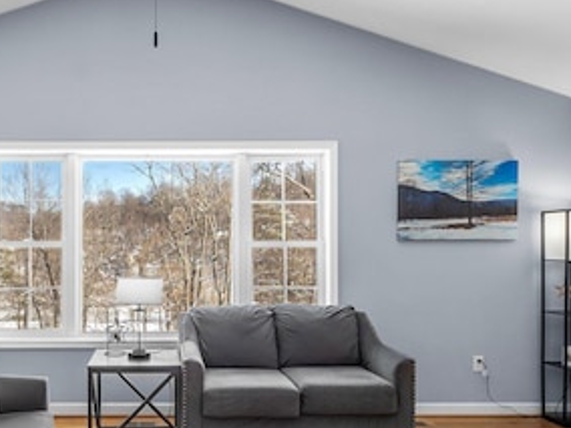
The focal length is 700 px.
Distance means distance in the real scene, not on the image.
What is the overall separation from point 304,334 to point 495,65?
239cm

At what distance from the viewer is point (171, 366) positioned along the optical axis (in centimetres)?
396

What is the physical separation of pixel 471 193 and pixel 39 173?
3193 mm

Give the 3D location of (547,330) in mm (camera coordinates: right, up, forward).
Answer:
(1875, -867, 5467)

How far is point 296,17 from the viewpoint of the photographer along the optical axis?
208 inches

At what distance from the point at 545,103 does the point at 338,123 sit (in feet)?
5.02

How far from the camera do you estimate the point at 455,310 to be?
5376mm

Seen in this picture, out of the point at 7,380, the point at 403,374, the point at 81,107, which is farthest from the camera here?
the point at 81,107

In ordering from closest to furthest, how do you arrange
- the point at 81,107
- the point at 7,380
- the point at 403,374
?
the point at 7,380
the point at 403,374
the point at 81,107

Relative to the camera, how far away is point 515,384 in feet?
17.8

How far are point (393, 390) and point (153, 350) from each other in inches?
64.2

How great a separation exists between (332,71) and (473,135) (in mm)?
1137

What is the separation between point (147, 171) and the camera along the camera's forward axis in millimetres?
5170

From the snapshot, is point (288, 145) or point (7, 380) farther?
point (288, 145)

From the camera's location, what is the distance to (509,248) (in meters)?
5.45

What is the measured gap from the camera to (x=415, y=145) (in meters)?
5.39

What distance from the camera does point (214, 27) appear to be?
5.18 meters

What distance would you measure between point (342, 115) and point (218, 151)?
95 cm

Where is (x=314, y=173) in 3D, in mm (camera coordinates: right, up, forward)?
(197, 297, 5424)

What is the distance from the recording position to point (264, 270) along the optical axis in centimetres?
531

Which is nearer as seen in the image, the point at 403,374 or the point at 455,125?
the point at 403,374

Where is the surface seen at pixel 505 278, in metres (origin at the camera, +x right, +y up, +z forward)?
(1.57, -0.48, 5.43)

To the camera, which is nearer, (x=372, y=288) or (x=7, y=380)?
(x=7, y=380)
